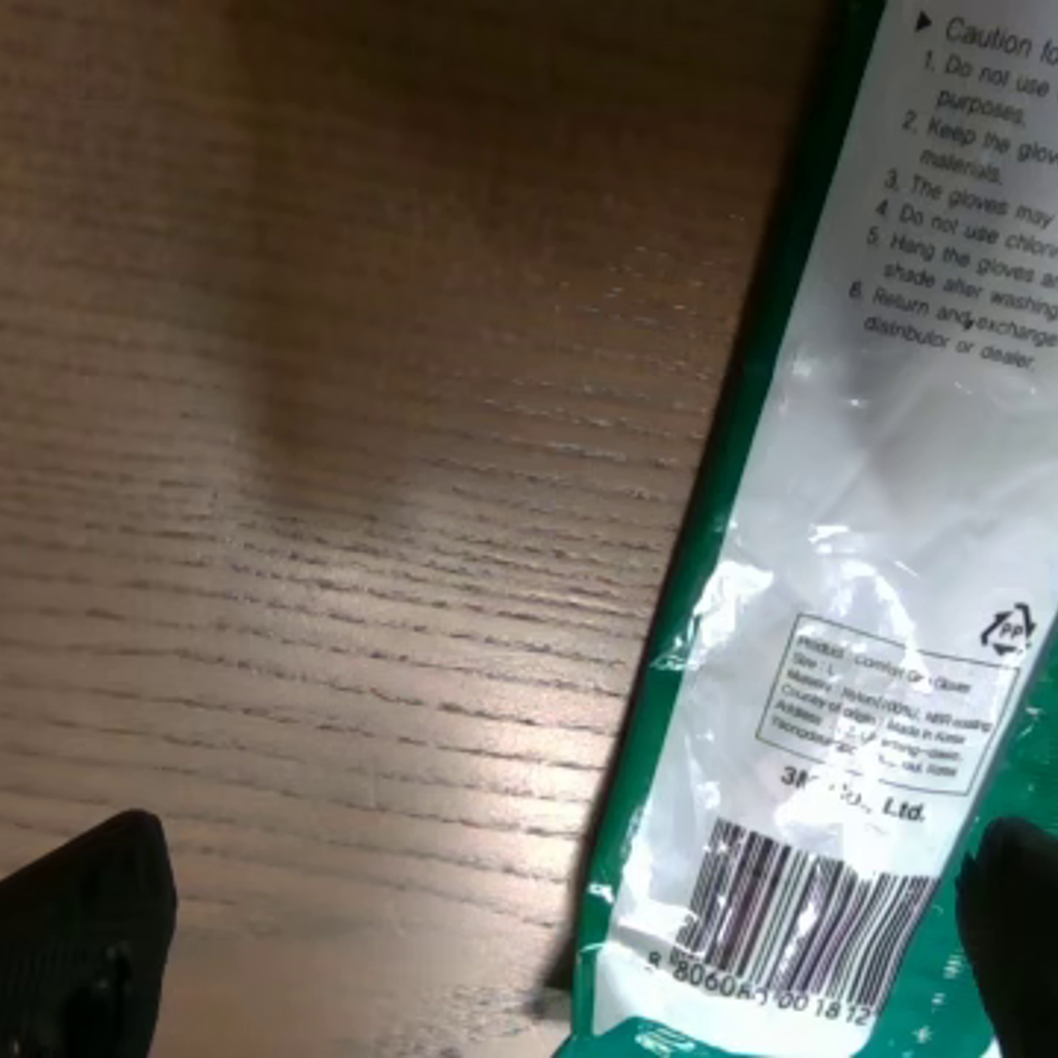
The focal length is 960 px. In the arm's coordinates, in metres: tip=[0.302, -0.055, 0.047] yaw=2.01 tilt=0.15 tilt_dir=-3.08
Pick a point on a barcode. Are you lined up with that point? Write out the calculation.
Barcode: at (800, 927)
Going straight down, the gripper lands at: (536, 641)
Gap right in the picture ≈ 0.043 m
Gap up in the picture ≈ -0.045 m
Picture right, in the arm's axes = (cos(yaw), sin(yaw)) = (cos(2.01), sin(2.01)) = (-0.425, 0.905)
Picture up, in the arm's axes = (-sin(yaw), cos(yaw)) = (-0.905, -0.425)
Move = gap right × picture right + gap up × picture up = 0.043 × (-0.425, 0.905) + (-0.045) × (-0.905, -0.425) = (0.022, 0.058) m
Goal = tip + move = (0.302, -0.055) + (0.022, 0.058) = (0.324, 0.003) m
Distance to move = √(0.022² + 0.058²) = 0.062 m
Lined up (within 0.02 m)? 0.062 ≥ 0.02, so no
